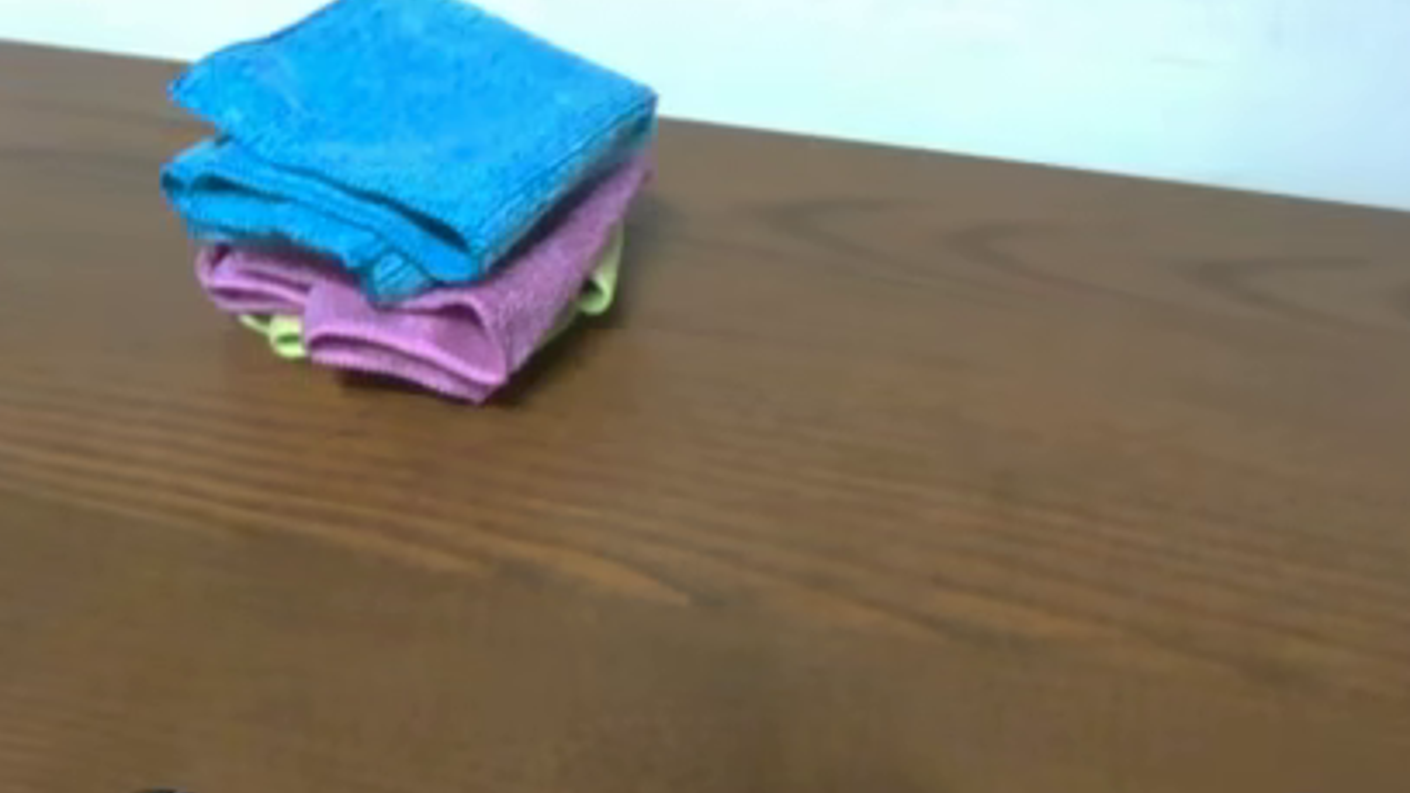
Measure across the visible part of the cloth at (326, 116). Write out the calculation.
Physical size ~ 13.0 cm
Edge pixels: (191, 68), (560, 201)
Size in pixels = sqrt((560 - 191)**2 + (201 - 68)**2) = 392 px
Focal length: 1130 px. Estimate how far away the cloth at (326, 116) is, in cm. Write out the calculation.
Distance = focal length * physical size / size in pixels = 1130 * 13.0 / 392 = 37.5 cm
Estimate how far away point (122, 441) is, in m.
0.37
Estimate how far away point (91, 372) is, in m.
0.40
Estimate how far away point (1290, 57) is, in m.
0.56
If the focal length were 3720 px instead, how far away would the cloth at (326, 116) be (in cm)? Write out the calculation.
Distance = focal length * physical size / size in pixels = 3720 * 13.0 / 392 = 123.4 cm
